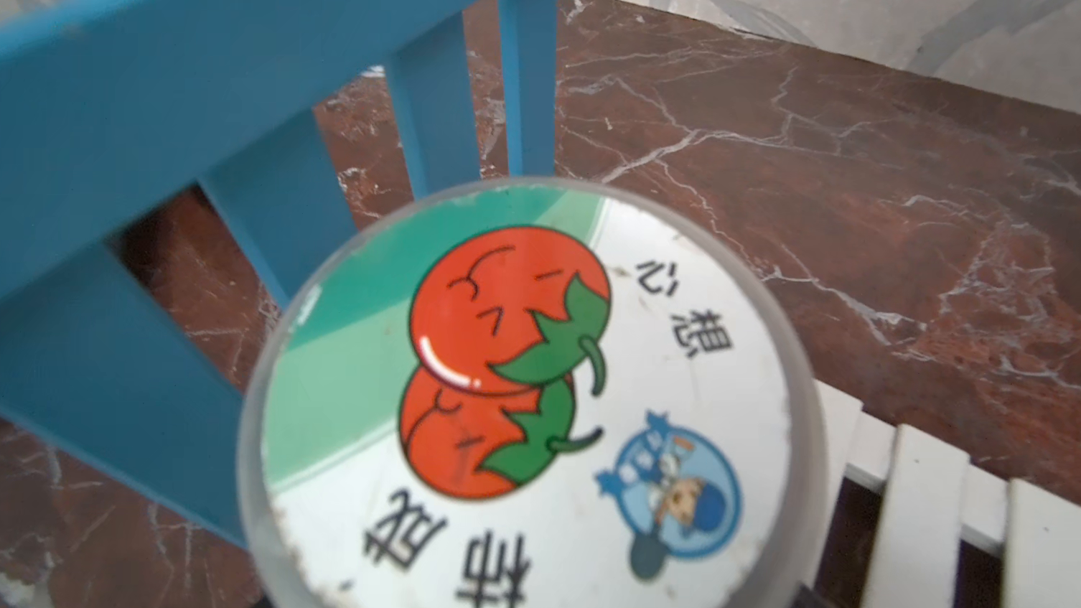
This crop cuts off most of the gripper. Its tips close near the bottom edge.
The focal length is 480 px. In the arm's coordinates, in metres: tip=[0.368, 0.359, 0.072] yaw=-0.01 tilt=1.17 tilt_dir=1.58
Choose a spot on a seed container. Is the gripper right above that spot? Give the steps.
Seed container: pixel (519, 438)
Where the gripper would land: (539, 583)
Error right in the image: about -0.001 m
Error up in the image: about 0.007 m
Image right, in the arm's axes = (cos(yaw), sin(yaw)) = (cos(-0.01), sin(-0.01)) = (1.000, -0.010)
Image up, in the arm's axes = (-sin(yaw), cos(yaw)) = (0.010, 1.000)
Move = error right * image right + error up * image up = -0.001 * (1.000, -0.010) + 0.007 * (0.010, 1.000) = (-0.001, 0.007) m
Target = tip + move = (0.368, 0.359) + (-0.001, 0.007) = (0.367, 0.366) m
Length of the move = sqrt((-0.001)^2 + 0.007^2) = 0.007 m
Lined up (within 0.02 m)? 0.007 < 0.02, so yes
